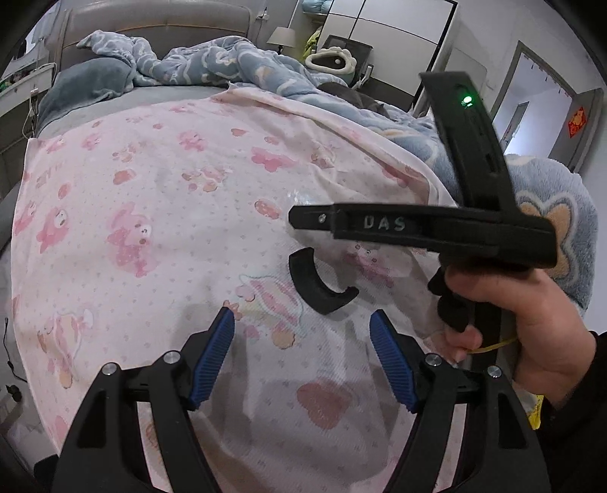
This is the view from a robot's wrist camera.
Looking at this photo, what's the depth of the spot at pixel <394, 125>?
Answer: 31.7 cm
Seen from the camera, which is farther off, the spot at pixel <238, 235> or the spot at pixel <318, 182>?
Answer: the spot at pixel <318, 182>
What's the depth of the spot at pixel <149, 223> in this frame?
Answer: 16.1 cm
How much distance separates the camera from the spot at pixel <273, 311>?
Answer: 14.2 cm
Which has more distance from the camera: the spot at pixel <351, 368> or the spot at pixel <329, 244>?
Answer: the spot at pixel <329, 244>
